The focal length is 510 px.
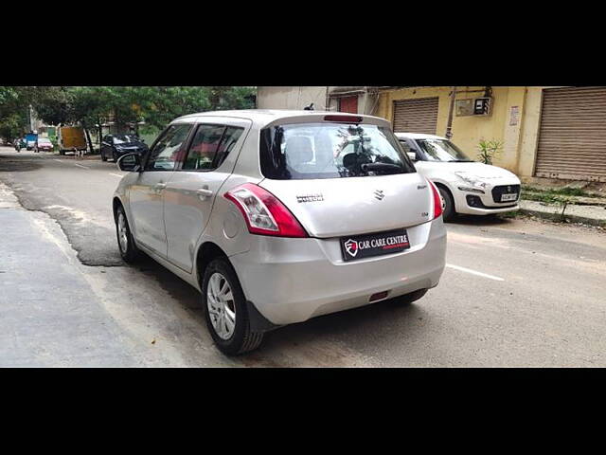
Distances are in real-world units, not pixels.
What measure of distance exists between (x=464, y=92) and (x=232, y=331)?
14.1 m

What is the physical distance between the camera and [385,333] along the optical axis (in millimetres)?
3947

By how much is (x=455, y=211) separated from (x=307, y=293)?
6529 mm

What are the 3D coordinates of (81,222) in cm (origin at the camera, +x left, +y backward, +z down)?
(365, -835, -9)

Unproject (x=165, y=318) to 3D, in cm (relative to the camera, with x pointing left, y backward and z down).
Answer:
(116, -426, 77)

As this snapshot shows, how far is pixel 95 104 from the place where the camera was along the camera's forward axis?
2928 centimetres

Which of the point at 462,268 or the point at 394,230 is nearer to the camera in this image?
the point at 394,230

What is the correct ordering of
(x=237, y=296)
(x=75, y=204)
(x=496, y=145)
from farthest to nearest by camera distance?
(x=496, y=145) > (x=75, y=204) > (x=237, y=296)

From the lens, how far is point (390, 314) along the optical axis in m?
4.30

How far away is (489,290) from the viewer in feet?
16.5

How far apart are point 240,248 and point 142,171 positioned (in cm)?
235

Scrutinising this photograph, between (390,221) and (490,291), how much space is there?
6.87ft

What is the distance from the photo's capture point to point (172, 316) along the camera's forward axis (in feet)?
14.2

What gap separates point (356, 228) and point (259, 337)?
0.99 m

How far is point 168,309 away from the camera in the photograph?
176 inches

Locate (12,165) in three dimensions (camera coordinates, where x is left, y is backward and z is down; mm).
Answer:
(13171, -22969, -2815)

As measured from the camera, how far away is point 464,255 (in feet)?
21.5

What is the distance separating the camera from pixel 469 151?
51.9ft

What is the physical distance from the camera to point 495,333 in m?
3.98

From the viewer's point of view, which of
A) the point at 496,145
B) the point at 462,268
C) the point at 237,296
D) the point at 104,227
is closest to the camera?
the point at 237,296

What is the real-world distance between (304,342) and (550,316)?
2.21m

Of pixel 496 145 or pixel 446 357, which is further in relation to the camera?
pixel 496 145

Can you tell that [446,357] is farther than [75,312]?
No
